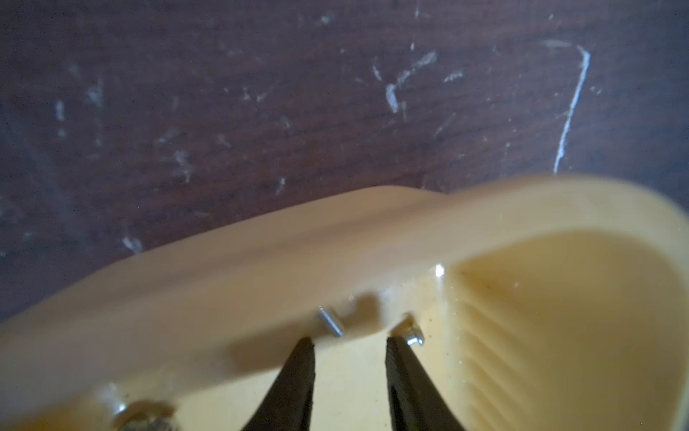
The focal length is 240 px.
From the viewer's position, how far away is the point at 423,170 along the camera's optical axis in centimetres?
9.5

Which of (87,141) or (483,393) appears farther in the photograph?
(483,393)

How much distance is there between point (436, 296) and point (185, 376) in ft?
0.332

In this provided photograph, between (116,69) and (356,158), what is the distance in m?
0.071

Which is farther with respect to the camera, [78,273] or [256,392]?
[256,392]

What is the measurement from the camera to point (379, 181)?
0.299 feet

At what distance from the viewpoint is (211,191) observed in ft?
0.253

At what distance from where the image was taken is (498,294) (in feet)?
0.293

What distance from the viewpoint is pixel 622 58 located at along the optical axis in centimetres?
10.6

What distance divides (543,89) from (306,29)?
0.097 meters

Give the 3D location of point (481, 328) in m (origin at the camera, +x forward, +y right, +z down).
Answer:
(0.101, 0.056, 0.045)

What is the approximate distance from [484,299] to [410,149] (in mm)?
62

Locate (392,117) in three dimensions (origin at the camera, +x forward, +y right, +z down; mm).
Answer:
(86, 16, -32)

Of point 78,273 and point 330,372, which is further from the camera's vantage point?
point 330,372

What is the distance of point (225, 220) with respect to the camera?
80 millimetres

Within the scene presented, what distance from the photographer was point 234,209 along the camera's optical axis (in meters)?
0.080

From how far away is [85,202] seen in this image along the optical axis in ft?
0.228

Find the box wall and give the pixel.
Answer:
[261, 276]
